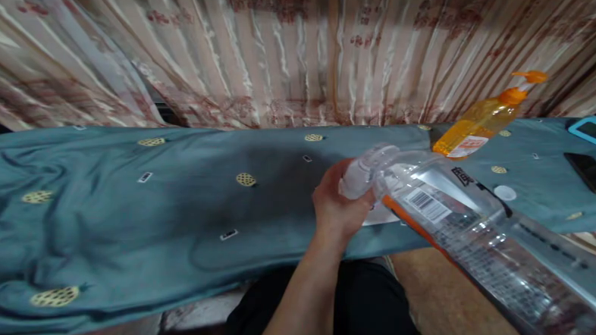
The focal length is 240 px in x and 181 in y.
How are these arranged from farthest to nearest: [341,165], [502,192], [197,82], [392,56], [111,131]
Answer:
[197,82] > [392,56] > [111,131] > [502,192] > [341,165]

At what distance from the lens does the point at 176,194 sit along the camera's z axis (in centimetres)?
46.3

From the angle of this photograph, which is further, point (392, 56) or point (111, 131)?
point (392, 56)

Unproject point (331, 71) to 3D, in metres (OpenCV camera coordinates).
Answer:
(0.117, -0.441, 0.790)

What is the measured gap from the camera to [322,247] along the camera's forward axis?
28.3 centimetres

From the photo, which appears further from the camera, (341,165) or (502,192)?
(502,192)

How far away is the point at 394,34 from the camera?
71.9 cm

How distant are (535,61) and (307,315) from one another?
138.6 cm

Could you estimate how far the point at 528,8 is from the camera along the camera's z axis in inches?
23.38

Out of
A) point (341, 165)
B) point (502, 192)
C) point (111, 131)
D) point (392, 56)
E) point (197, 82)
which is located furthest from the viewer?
point (197, 82)

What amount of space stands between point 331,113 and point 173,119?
2.278 feet

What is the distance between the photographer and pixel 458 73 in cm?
78.4

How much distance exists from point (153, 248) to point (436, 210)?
0.389 metres

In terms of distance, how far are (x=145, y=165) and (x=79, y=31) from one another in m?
0.607

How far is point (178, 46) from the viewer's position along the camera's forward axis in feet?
2.499

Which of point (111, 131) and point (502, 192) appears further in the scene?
point (111, 131)

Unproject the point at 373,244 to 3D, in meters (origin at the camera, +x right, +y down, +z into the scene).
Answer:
(0.126, 0.166, 0.398)

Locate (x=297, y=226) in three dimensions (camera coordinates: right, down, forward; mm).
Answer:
(4, 124, 421)

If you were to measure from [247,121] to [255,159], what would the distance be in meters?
0.574

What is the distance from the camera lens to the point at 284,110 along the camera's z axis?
972 millimetres

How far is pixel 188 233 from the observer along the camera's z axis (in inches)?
16.54

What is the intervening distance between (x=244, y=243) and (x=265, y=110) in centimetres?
73.1

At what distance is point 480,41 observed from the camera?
678 mm
